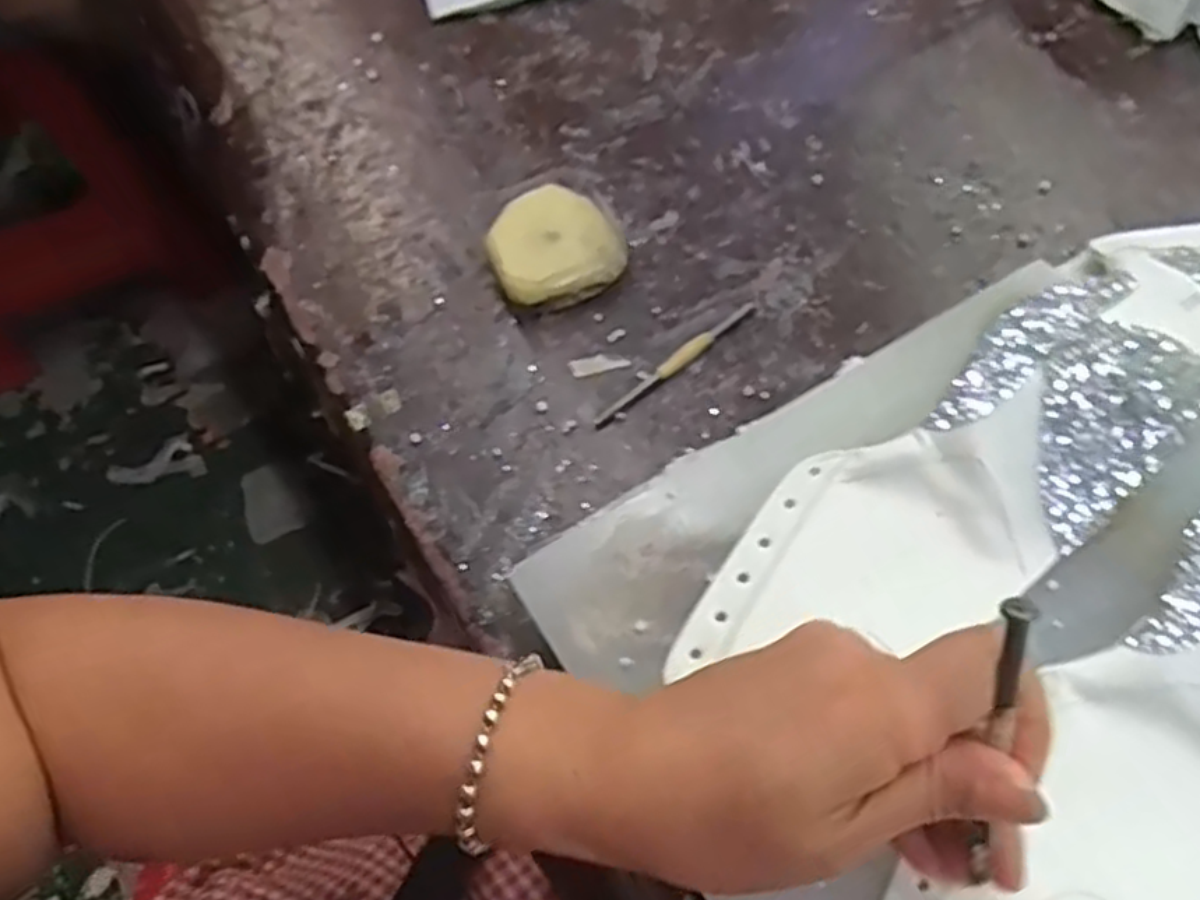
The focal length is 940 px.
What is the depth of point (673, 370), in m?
0.446
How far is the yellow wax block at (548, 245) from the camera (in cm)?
47.2
